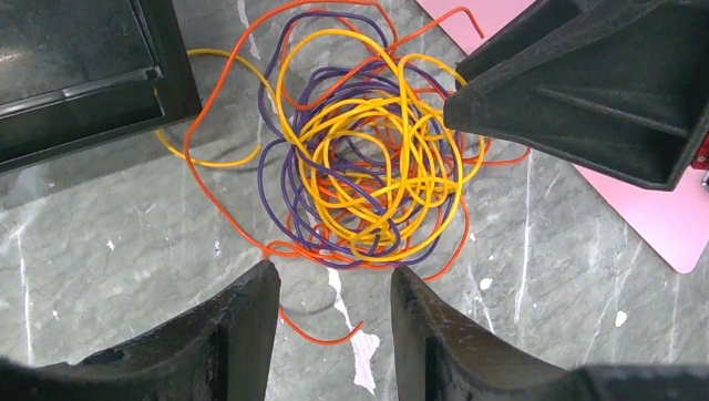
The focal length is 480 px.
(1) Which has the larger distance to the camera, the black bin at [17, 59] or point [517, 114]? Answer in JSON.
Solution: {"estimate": "black bin at [17, 59]"}
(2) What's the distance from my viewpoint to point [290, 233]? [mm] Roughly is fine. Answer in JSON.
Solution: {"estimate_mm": 236}
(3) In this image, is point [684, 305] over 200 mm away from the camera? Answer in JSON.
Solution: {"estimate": true}
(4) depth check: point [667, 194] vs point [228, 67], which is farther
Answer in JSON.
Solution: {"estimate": "point [667, 194]"}
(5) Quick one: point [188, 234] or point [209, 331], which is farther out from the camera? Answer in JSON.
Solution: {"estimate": "point [188, 234]"}
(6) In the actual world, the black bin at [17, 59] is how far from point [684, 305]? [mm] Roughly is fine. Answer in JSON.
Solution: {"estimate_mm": 412}
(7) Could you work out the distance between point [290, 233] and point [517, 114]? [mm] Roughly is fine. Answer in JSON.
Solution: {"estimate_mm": 121}
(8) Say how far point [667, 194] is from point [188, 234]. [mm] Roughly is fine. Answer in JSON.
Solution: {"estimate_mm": 299}
